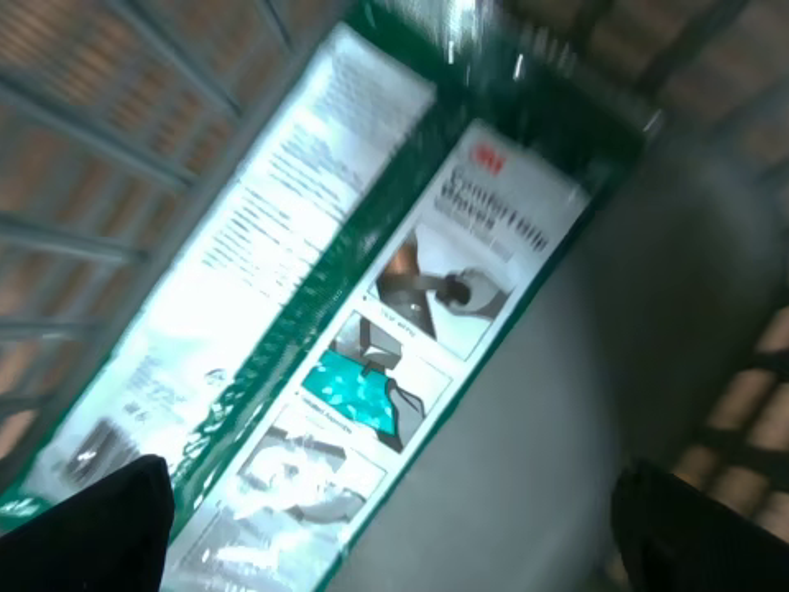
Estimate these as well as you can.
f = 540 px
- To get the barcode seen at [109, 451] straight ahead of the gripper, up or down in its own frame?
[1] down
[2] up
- 1
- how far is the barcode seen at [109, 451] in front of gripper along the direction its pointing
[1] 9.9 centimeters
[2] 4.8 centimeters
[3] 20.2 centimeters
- 1
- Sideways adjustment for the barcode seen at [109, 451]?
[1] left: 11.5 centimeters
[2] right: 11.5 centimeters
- 1
